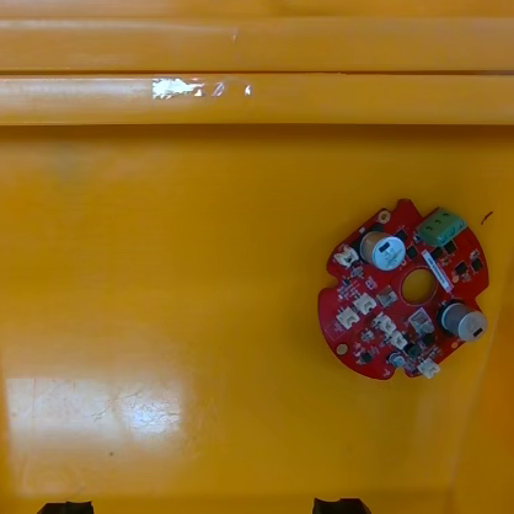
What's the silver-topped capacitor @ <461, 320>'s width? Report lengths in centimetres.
My estimate is 1.4 cm.

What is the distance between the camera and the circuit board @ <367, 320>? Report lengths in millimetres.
About 242 mm.

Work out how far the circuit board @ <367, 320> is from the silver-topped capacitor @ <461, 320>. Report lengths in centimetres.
It comes to 4.5 cm.

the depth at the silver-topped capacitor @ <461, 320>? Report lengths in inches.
It's roughly 9.3 in from the lens.

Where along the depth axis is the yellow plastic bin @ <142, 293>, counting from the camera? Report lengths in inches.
Somewhere near 9.8 in.

